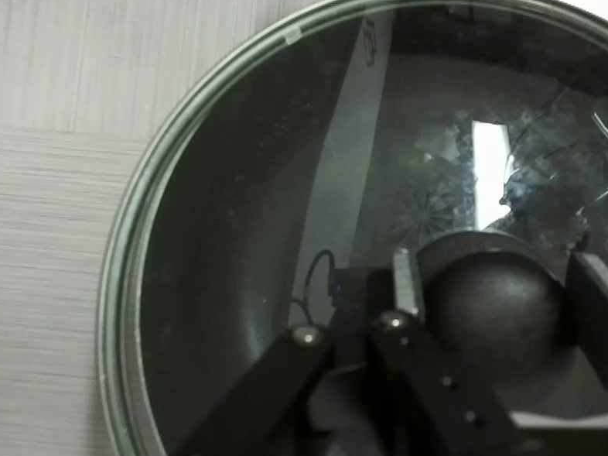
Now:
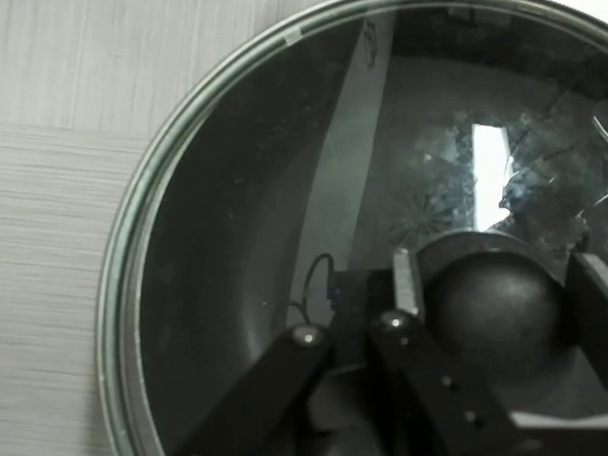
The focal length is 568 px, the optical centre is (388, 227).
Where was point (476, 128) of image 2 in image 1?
[477, 126]
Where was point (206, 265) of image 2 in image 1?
[212, 269]
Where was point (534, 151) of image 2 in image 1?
[534, 150]
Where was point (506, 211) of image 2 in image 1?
[506, 208]
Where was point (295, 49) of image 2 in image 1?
[294, 48]
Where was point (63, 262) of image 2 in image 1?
[67, 265]
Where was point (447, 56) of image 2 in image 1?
[451, 57]
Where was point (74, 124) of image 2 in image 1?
[75, 126]
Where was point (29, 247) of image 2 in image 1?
[31, 250]
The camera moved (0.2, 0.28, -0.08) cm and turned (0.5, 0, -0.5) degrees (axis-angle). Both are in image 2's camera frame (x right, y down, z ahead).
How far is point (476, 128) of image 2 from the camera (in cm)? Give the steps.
In image 1: (477, 126)
Lens distortion: small
Corrected for the turn = (477, 126) rotated by (-0.5, 0, 0.5) degrees = (478, 132)
Disparity in y = 132 - 128 = 4 px, too small to triangulate
Depth by eye ≈ 21.0 cm
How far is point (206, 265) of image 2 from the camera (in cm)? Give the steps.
In image 1: (212, 269)
Lens distortion: small
Corrected for the turn = (212, 269) rotated by (-0.5, 0, 0.5) degrees = (212, 272)
Disparity in y = 272 - 265 = 7 px, too small to triangulate
Depth by eye ≈ 20.6 cm
